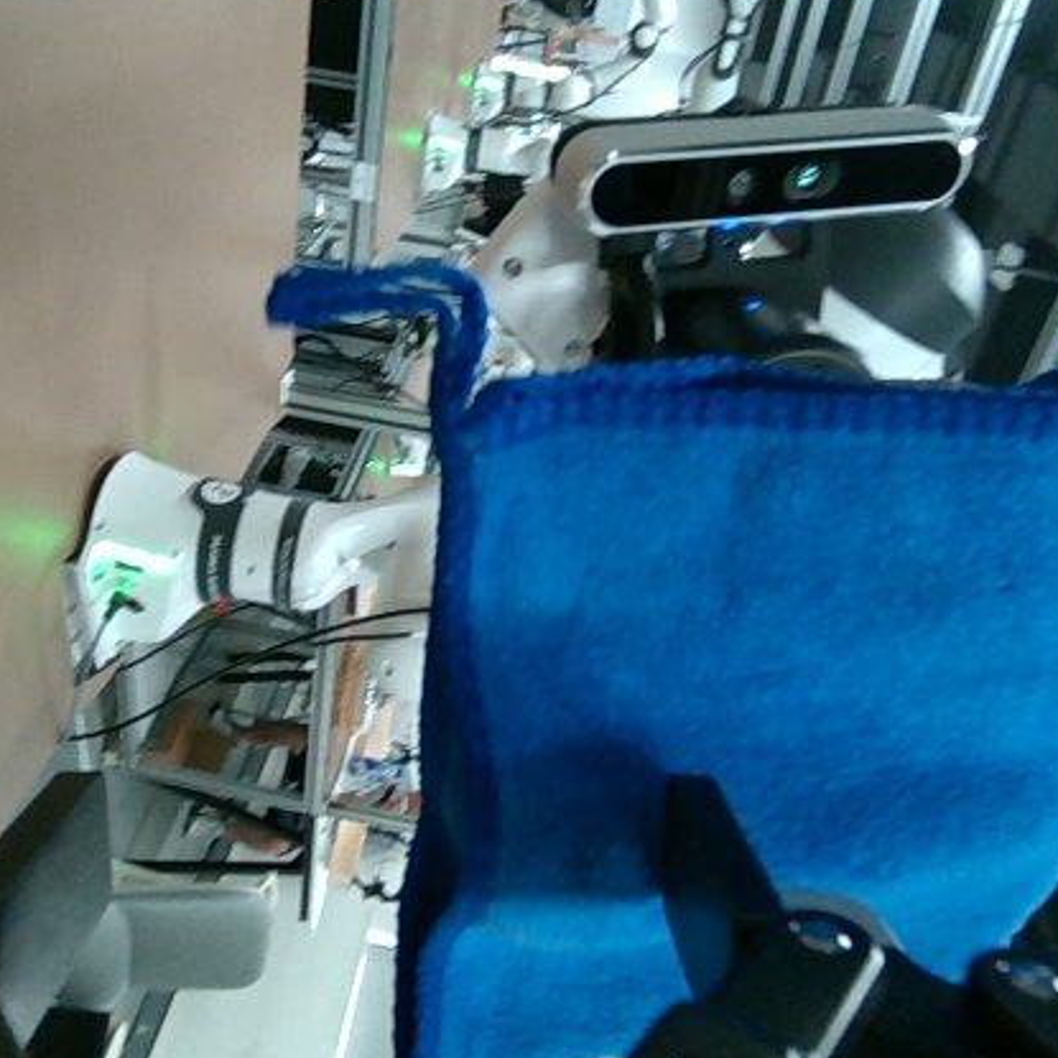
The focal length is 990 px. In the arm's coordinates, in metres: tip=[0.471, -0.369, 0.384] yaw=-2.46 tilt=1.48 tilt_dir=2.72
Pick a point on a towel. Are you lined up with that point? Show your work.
Towel: pixel (824, 659)
Where the gripper would land if lowered straight down: (386, 838)
Error right in the picture ≈ 0.035 m
Error up in the picture ≈ 0.031 m
Picture right, in the arm's axes = (cos(yaw), sin(yaw)) = (cos(-2.46), sin(-2.46)) = (-0.777, -0.630)
Picture up, in the arm's axes = (-sin(yaw), cos(yaw)) = (0.630, -0.777)
Move = error right × picture right + error up × picture up = 0.035 × (-0.777, -0.630) + 0.031 × (0.630, -0.777) = (-0.008, -0.046) m
New position = tip + move = (0.471, -0.369) + (-0.008, -0.046) = (0.463, -0.415) m
Distance to move = √((-0.008)² + (-0.046)²) = 0.047 m
Lined up (within 0.02 m)? 0.047 ≥ 0.02, so no
